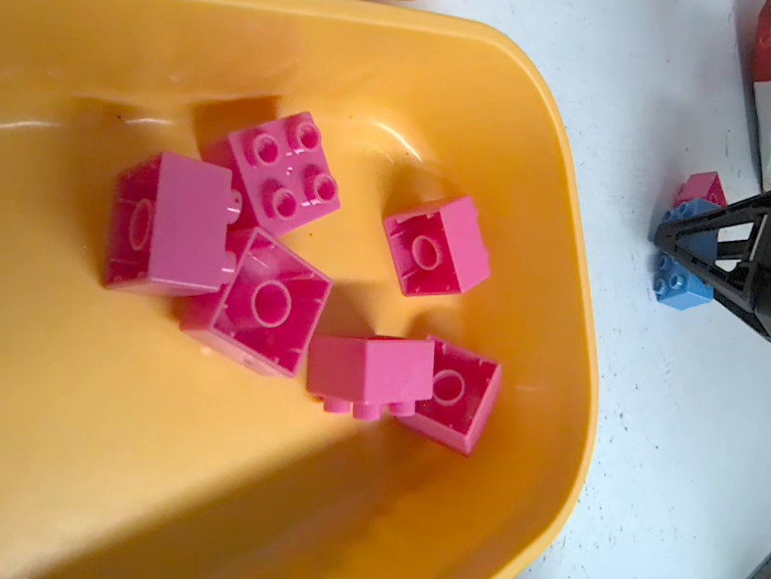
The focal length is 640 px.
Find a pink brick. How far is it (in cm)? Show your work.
Location: (174, 195)
Opposite edges: (166, 295), (180, 156)
Apparent size = sqrt((180 - 166)**2 + (295 - 156)**2) = 140 px
Actual size ~ 3.3 cm
Depth = focal length * actual size / apparent size = 640 * 3.3 / 140 = 15.1 cm
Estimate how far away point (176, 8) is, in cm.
13.6
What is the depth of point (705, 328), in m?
0.487
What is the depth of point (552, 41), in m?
0.355
